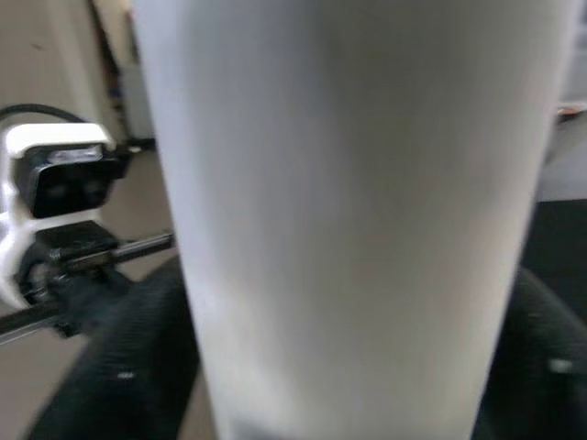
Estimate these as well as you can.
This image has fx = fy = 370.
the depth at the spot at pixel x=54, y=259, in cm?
In this image, the depth of the spot at pixel x=54, y=259 is roughly 18.9 cm.
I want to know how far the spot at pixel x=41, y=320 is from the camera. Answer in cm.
From where the picture was taken, the spot at pixel x=41, y=320 is about 19.6 cm away.
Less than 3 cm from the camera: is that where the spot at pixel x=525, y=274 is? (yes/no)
No
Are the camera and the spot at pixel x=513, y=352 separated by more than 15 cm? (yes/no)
No
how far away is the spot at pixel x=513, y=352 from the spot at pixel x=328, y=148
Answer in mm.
From the spot at pixel x=328, y=148 to the spot at pixel x=513, y=352 it is 50 mm.
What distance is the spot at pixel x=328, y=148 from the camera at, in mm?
The spot at pixel x=328, y=148 appears at a camera distance of 47 mm.
